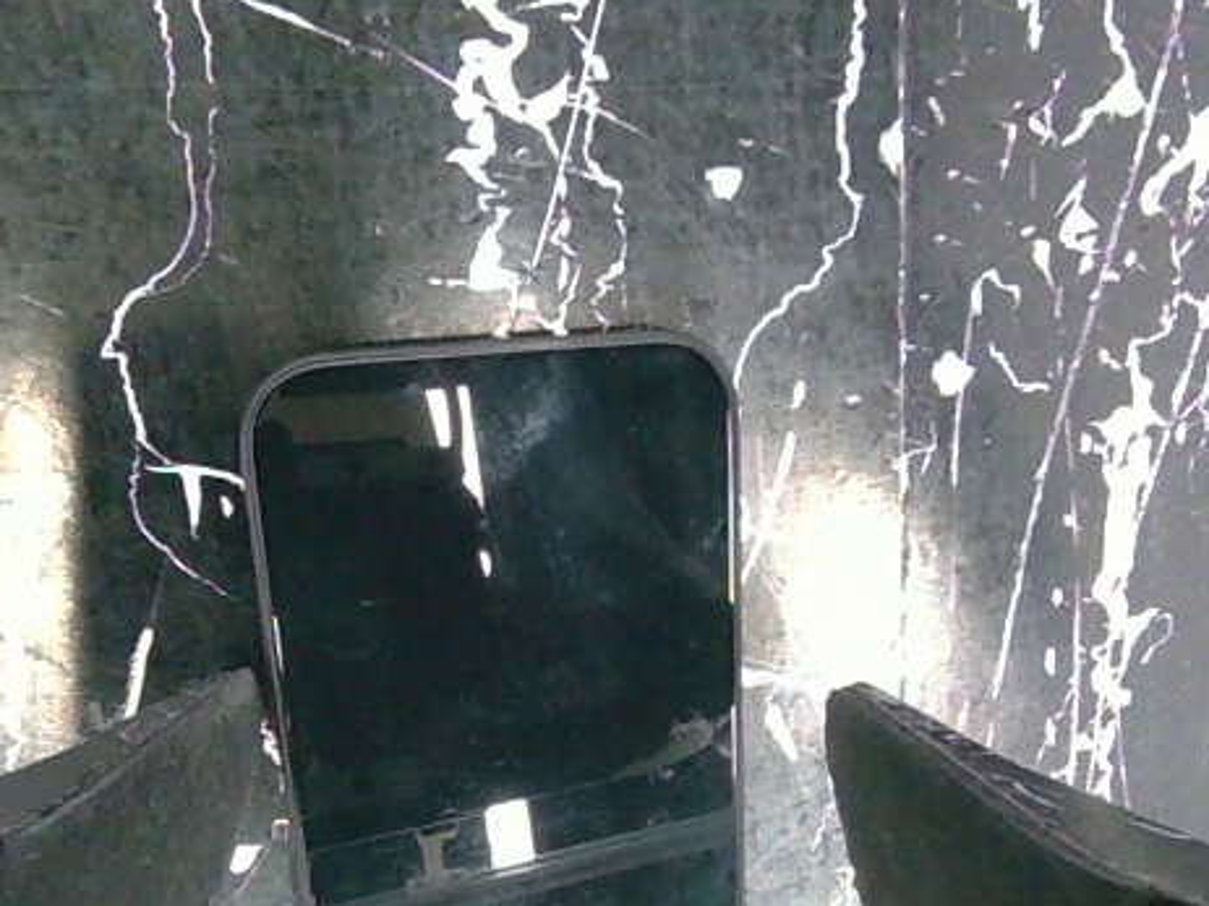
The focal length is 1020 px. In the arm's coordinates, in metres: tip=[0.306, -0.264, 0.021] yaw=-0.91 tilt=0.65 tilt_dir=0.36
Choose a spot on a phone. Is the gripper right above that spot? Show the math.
Phone: pixel (494, 523)
Where the gripper would land: (524, 680)
Error right in the image ≈ -0.004 m
Error up in the image ≈ 0.024 m
Image right, in the arm's axes = (cos(yaw), sin(yaw)) = (cos(-0.91), sin(-0.91)) = (0.614, -0.790)
Image up, in the arm's axes = (-sin(yaw), cos(yaw)) = (0.790, 0.614)
Move = error right × image right + error up × image up = -0.004 × (0.614, -0.790) + 0.024 × (0.790, 0.614) = (0.017, 0.018) m
Target = tip + move = (0.306, -0.264) + (0.017, 0.018) = (0.323, -0.246) m
Distance to move = √(0.017² + 0.018²) = 0.025 m
Lined up (within 0.02 m)? 0.025 ≥ 0.02, so no
